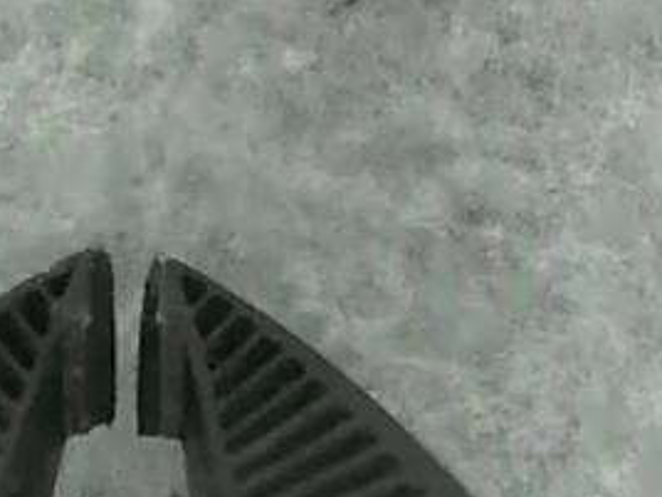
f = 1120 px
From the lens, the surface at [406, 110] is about 15.3 cm away.
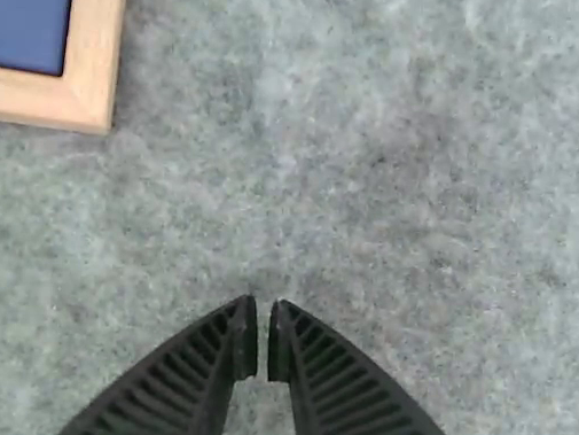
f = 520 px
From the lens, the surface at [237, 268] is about 13.6 cm away.
